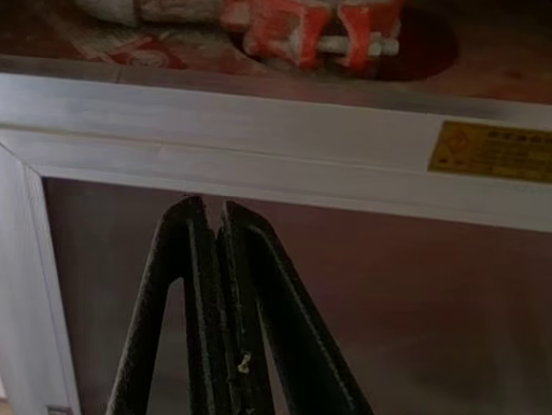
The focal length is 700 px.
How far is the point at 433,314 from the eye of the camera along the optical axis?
0.487m

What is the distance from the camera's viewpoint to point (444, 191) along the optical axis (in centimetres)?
40.9

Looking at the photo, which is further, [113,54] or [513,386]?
[513,386]

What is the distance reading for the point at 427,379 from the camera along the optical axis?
1.781 feet

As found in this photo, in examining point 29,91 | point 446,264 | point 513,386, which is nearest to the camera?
point 29,91

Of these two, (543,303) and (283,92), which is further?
(543,303)

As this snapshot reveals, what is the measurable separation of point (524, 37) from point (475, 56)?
1.70 inches

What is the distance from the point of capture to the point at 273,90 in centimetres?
37.9

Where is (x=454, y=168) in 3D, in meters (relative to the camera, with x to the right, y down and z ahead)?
(0.093, -0.020, 0.399)

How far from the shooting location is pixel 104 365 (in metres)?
0.561

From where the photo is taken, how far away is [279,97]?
37.5cm

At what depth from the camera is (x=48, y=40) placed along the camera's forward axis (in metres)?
0.408

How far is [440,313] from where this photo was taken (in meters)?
0.487

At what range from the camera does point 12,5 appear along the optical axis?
427 mm

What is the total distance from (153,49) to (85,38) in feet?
0.139

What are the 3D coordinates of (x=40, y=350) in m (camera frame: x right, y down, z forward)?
(-0.195, 0.118, 0.550)

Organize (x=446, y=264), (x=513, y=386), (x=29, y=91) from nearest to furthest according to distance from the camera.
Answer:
(x=29, y=91)
(x=446, y=264)
(x=513, y=386)

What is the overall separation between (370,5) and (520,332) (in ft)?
0.810

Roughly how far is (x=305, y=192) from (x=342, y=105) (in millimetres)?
61

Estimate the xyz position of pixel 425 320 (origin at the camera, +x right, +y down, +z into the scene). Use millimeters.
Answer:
(98, 77, 493)

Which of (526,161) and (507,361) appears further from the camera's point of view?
(507,361)

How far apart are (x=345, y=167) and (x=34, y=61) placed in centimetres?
18.4

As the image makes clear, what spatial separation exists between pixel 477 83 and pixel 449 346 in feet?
0.631
